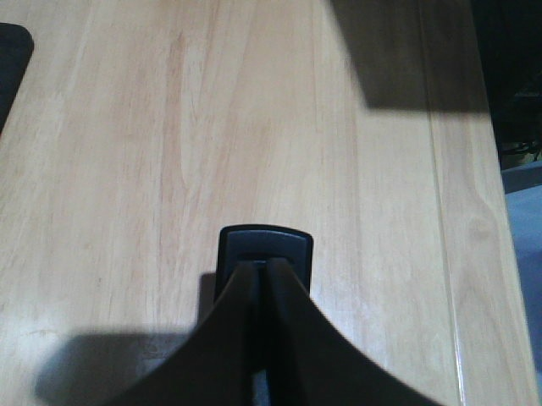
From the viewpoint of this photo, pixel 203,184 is 243mm away.
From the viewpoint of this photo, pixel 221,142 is 254mm away.
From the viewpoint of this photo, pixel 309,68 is 277mm away.
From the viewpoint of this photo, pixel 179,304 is 217mm away.
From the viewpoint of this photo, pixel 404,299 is 219mm away.
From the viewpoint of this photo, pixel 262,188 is 243mm away.
